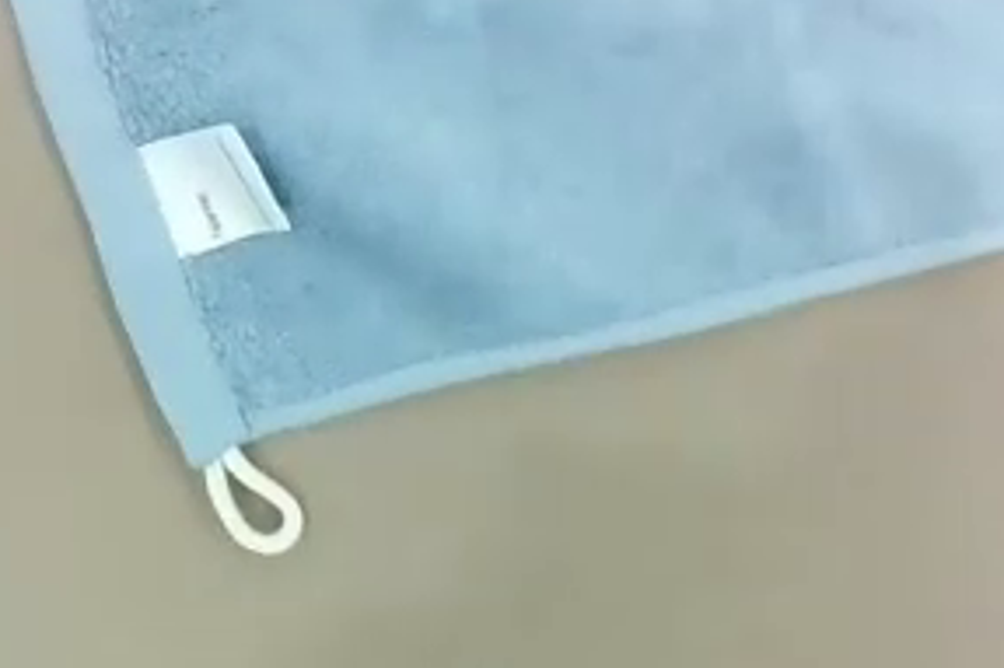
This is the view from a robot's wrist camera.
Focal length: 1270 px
The span of the small white label from edge to edge is 2.7 centimetres.
